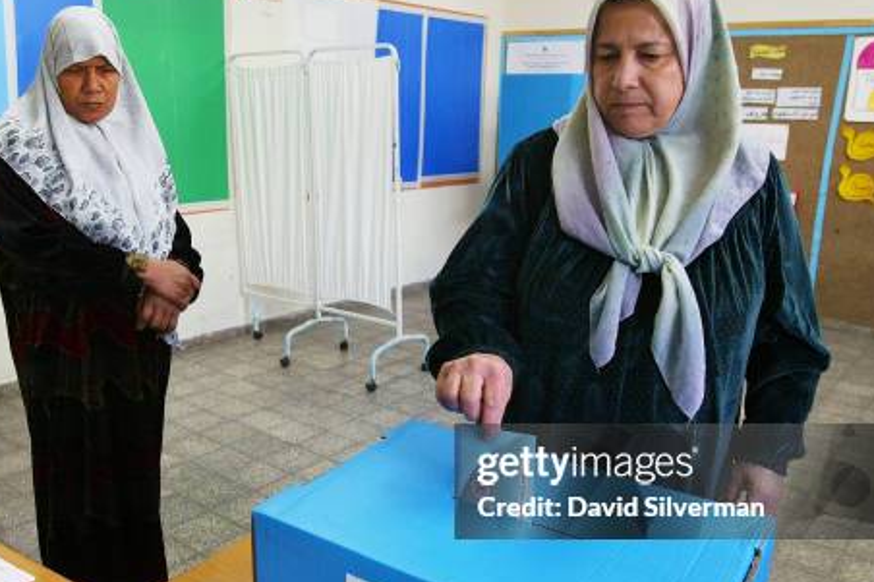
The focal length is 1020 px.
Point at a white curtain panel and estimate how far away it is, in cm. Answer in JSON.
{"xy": [354, 178], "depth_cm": 497.7}
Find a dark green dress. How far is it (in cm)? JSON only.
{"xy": [561, 277], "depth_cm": 167.7}
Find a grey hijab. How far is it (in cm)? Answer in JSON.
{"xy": [662, 180], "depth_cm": 168.2}
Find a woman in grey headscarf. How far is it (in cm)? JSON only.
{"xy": [89, 296], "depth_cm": 230.4}
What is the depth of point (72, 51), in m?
2.29
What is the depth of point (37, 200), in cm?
227.6
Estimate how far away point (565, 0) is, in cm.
699.9
